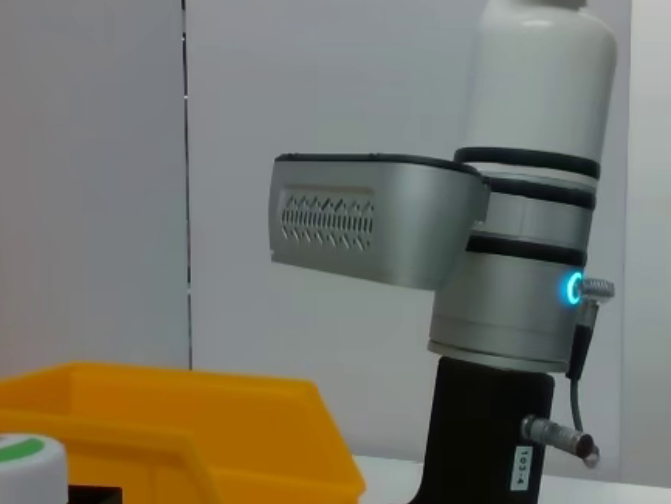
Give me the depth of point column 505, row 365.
About 37.0 cm from the camera.
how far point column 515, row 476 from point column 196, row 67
It's about 63.6 cm.
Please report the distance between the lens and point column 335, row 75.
Depth: 87.2 cm.
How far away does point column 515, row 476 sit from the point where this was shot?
37.2 cm, roughly.
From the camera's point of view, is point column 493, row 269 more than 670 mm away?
No
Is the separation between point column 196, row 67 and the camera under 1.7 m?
Yes
